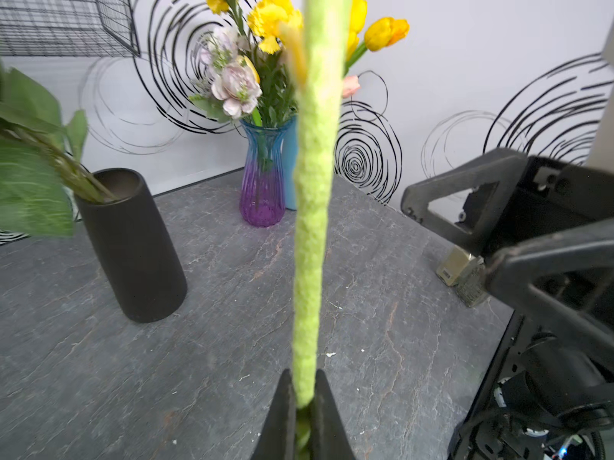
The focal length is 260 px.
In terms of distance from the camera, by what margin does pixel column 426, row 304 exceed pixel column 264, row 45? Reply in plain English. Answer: The range offset of pixel column 426, row 304 beyond pixel column 264, row 45 is 14.4 centimeters.
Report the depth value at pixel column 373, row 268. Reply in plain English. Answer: The estimated depth of pixel column 373, row 268 from the camera is 55.2 centimeters.
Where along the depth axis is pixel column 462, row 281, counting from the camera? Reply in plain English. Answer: The range from the camera to pixel column 462, row 281 is 52.3 centimeters.
